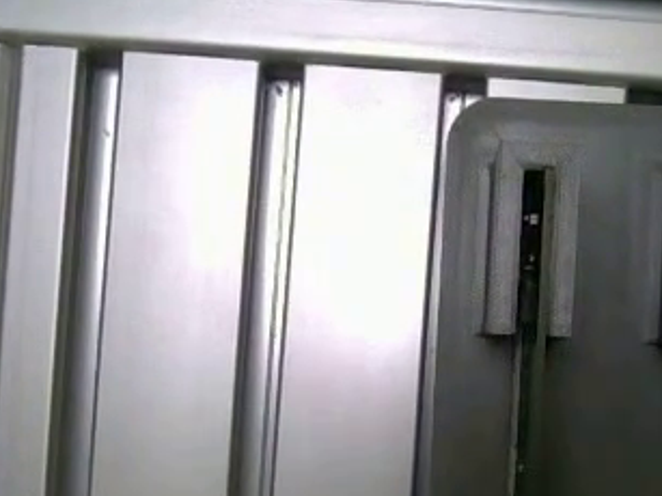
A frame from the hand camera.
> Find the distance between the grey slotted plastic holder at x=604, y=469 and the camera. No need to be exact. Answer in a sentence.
Measured from the camera, the grey slotted plastic holder at x=604, y=469 is 161 mm away.
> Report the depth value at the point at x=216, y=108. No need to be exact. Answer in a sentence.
From the lens, the point at x=216, y=108 is about 193 mm away.
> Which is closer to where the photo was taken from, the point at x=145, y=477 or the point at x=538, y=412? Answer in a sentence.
Of the point at x=145, y=477 and the point at x=538, y=412, the lower depth value goes to the point at x=538, y=412.
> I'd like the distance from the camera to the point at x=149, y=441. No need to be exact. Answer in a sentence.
The estimated depth of the point at x=149, y=441 from the camera is 185 mm.
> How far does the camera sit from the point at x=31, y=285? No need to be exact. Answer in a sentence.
From the lens, the point at x=31, y=285 is about 192 mm away.
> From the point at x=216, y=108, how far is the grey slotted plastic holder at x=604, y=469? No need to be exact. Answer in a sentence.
The segment joining the point at x=216, y=108 and the grey slotted plastic holder at x=604, y=469 has a length of 112 mm.
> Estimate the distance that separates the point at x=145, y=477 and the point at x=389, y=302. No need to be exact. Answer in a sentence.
Going straight from the point at x=145, y=477 to the point at x=389, y=302 covers 64 mm.
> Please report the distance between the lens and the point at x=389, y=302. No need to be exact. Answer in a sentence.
The distance from the camera to the point at x=389, y=302 comes out to 182 mm.
